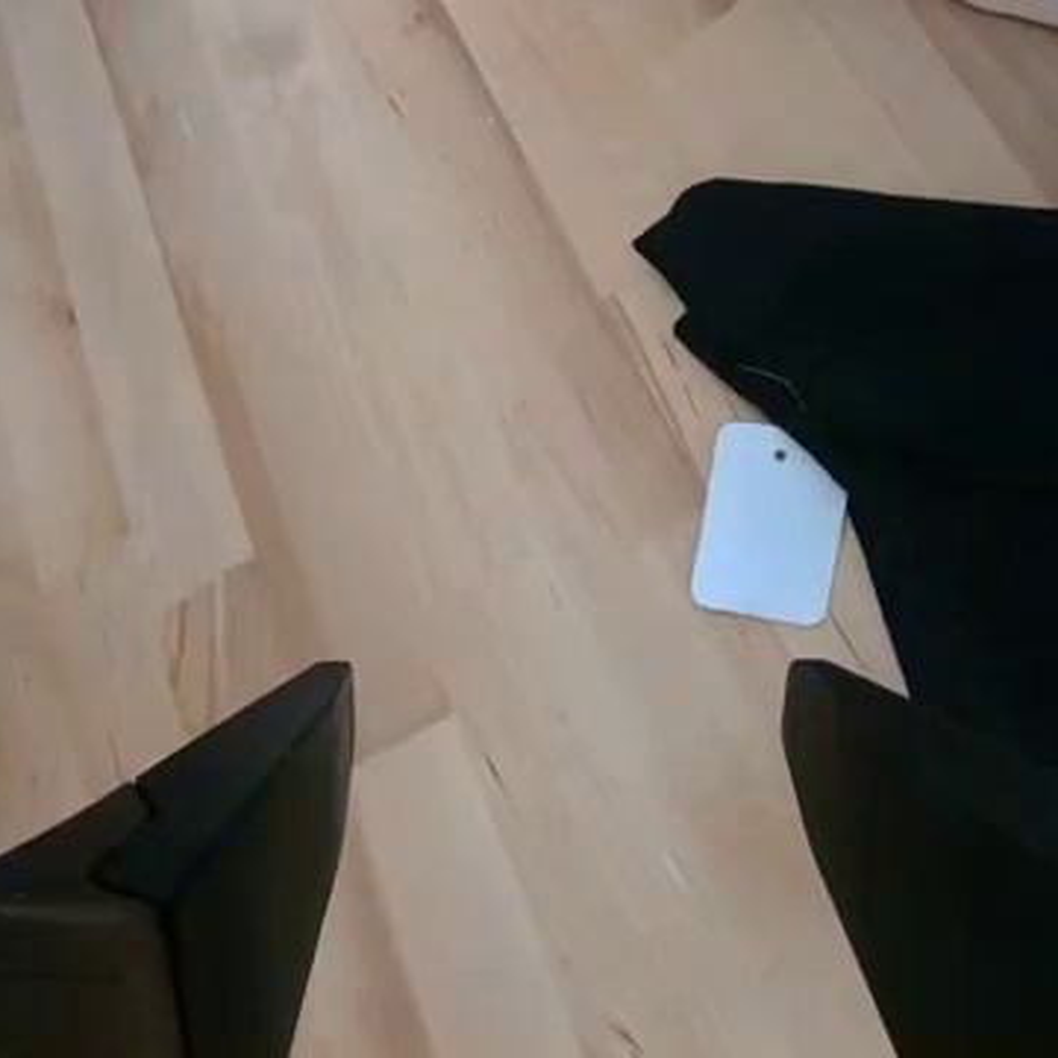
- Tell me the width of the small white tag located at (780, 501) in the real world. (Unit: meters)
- roughly 0.035 m
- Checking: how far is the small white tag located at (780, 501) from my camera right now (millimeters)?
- roughly 255 mm
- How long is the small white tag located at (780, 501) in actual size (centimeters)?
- roughly 4.9 cm
